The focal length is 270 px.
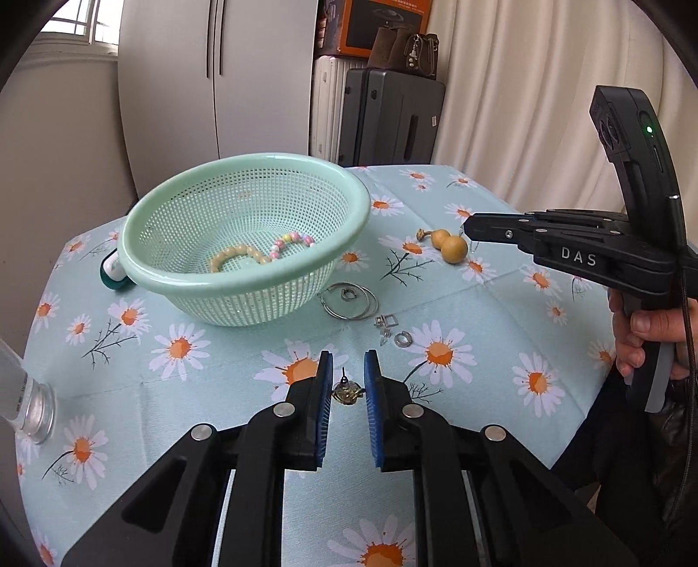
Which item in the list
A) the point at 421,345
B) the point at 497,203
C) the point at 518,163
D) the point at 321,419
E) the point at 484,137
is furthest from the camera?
the point at 484,137

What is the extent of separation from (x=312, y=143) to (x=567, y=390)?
152.8cm

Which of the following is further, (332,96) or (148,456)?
(332,96)

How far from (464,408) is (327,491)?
110mm

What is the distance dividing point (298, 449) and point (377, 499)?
102 millimetres

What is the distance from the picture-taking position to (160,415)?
0.140 m

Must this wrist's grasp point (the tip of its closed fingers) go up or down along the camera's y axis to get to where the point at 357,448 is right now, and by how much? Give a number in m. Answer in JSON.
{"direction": "down", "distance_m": 0.062}

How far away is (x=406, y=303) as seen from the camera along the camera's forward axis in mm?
237

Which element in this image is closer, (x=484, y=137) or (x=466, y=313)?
(x=466, y=313)

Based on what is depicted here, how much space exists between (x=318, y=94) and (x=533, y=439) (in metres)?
1.499

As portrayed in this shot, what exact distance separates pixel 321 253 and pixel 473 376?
0.149 meters

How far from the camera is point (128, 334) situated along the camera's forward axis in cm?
17.7

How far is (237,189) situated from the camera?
0.891 ft

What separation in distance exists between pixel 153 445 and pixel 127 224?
168 mm

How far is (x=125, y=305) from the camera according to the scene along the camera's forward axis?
7.77 inches

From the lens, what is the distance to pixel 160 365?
0.166m

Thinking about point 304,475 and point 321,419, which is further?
point 304,475

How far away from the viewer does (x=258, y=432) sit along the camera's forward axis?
0.220ft

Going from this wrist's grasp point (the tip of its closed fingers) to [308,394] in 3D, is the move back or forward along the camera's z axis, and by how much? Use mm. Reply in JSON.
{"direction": "back", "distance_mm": 41}

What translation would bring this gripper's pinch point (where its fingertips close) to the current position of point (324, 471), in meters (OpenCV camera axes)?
(-0.015, 0.072, 0.005)

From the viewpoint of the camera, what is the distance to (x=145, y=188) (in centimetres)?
105.3

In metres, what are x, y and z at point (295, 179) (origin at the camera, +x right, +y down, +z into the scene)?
(-0.060, -0.122, 0.270)

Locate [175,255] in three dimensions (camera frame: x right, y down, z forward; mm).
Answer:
(-178, -38, 230)

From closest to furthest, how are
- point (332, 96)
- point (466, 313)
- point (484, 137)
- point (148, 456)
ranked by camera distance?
1. point (148, 456)
2. point (466, 313)
3. point (484, 137)
4. point (332, 96)

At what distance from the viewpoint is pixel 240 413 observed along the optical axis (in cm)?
15.4

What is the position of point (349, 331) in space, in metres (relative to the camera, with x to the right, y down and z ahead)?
(-0.001, 0.030, 0.211)

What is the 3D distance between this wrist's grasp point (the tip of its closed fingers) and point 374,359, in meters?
0.020
